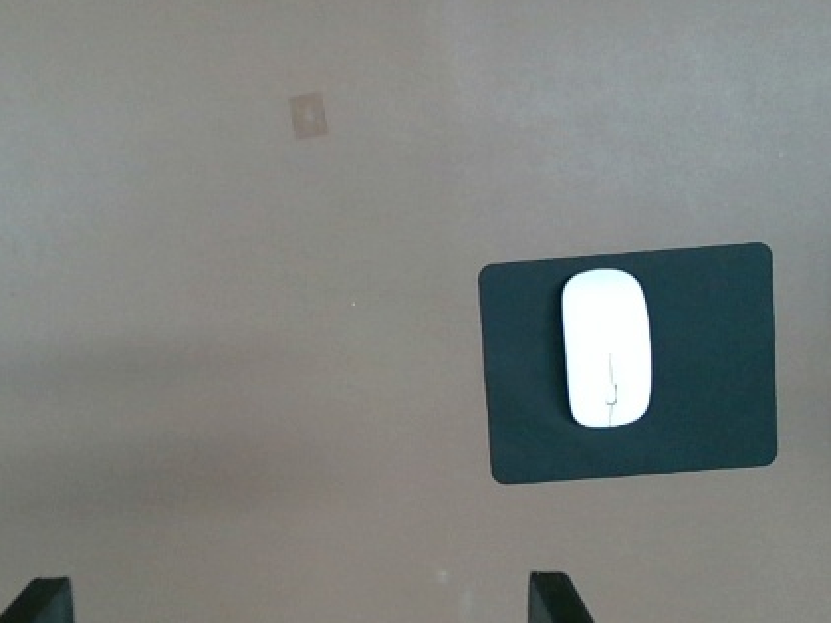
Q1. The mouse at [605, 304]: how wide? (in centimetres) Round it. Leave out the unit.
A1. 6

